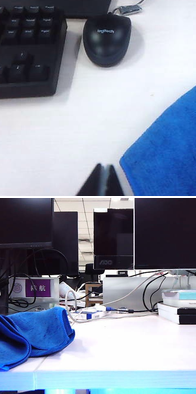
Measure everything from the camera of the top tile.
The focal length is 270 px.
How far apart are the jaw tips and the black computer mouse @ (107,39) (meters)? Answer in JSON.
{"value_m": 0.239}
